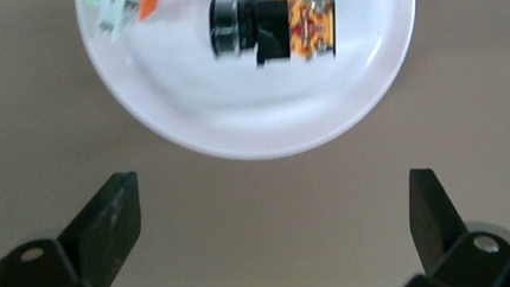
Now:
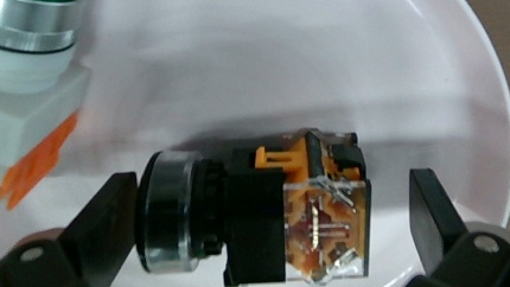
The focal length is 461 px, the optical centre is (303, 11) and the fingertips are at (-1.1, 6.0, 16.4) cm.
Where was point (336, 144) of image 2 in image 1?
out of view
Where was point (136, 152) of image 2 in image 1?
[199, 5]
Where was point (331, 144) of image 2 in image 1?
out of view
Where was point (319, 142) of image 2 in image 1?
out of view
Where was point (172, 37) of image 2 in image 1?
out of view
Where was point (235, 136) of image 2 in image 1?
out of view
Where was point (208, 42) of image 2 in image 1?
out of view
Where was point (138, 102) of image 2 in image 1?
out of view
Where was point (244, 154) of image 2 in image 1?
out of view
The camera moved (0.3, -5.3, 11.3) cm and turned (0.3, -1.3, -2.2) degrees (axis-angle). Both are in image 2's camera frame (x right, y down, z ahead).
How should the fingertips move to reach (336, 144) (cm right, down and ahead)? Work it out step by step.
In image 1: out of view, so can't triangulate
Depth by eye ≈ 14.6 cm
Right of the camera = (x - centre x) · depth / focal length = (336 - 303) · 14.6 / 461 = 1.0 cm
Down from the camera = (y - centre y) · depth / focal length = (144 - 11) · 14.6 / 461 = 4.2 cm
From the fingertips = (right, down, depth) - fingertips = (1.0, 4.2, 14.6) - (-1.1, 6.0, 16.4) = (2.1, -1.8, -1.8) cm
Between the fingers? no
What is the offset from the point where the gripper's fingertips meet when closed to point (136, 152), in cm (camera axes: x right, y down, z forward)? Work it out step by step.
In image 1: (199, 5)
Lens distortion: small
With the camera's turn undone = (199, 5) rotated by (-0.3, 1.3, 2.2) degrees = (210, 4)
Shift in y = 4 - 152 = -148 px
Pixels from centre = 4 - 11 = -7 px
Depth = (focal length · move down - pixels from centre · move ahead) / shift = (461 · (-5.3) - (-7) · 11.3) / (-148) = (-2443.3 - (-79.1)) / (-148) = -2364.2 / (-148) = 16.0 cm
Right of the camera = (x - centre x) · depth / focal length = (136 - 303) · 16.0 / 461 = -5.8 cm
Down from the camera = (y - centre y) · depth / focal length = (152 - 11) · 16.0 / 461 = 4.9 cm
From the fingertips = (right, down, depth) - fingertips = (-5.8, 4.9, 16.0) - (-1.1, 6.0, 16.4) = (-4.7, -1.1, -0.4) cm
Between the fingers? maybe
